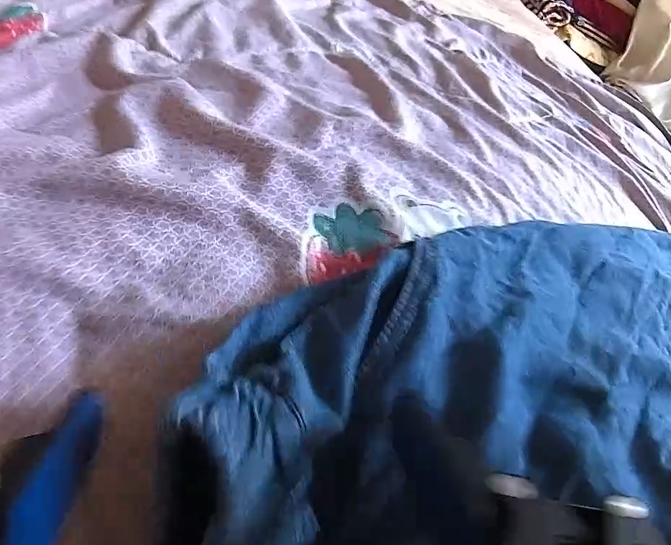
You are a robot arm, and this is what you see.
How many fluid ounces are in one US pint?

16 fluid ounces

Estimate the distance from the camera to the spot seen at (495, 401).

Close to 14.3 cm.

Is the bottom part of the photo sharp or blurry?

The bottom part is blurry, especially around the dark and blue shapes at the edge.

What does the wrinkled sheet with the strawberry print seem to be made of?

Woven fabric

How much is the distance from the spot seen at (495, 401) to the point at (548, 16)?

It comes to 161.5 cm.

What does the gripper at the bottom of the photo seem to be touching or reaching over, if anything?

A piece of blue clothing

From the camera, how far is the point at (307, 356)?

Roughly 13.0 cm from the viewpoint.

